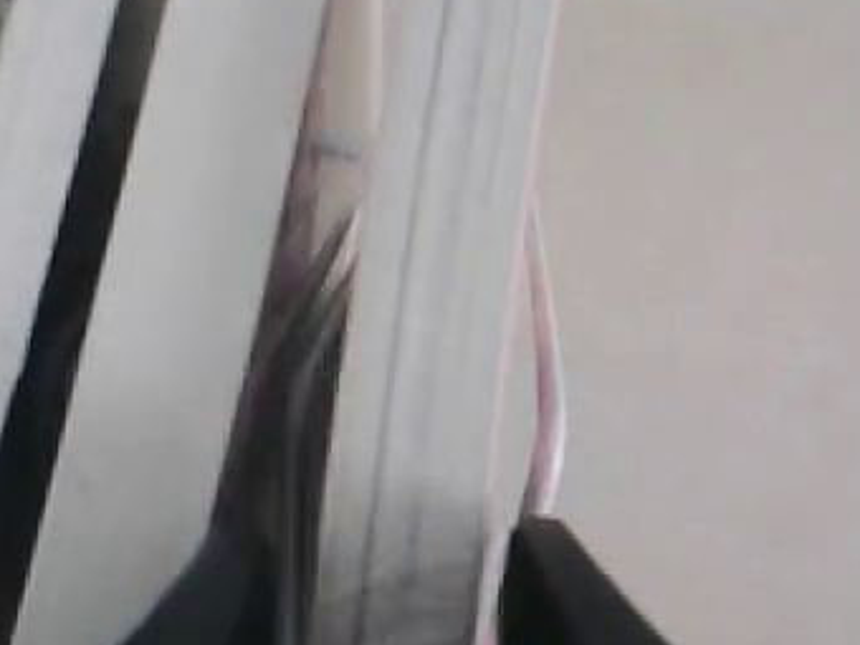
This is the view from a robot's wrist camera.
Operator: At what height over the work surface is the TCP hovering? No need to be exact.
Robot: Approximately 214 millimeters.
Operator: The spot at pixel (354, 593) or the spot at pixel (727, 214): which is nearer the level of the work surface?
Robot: The spot at pixel (727, 214).
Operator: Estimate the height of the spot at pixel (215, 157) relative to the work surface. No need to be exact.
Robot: Approximately 210 millimeters.
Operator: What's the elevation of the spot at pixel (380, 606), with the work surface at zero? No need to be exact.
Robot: Approximately 230 millimeters.
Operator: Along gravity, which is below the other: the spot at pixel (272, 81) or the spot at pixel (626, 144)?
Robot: The spot at pixel (626, 144).
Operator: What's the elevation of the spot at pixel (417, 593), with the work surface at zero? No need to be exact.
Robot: Approximately 230 millimeters.
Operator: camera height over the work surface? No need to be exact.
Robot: Approximately 338 millimeters.
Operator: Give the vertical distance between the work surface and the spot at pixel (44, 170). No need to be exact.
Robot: Approximately 208 millimeters.
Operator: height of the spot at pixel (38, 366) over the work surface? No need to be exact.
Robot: Approximately 206 millimeters.
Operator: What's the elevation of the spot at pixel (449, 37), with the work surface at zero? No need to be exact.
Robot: Approximately 234 millimeters.
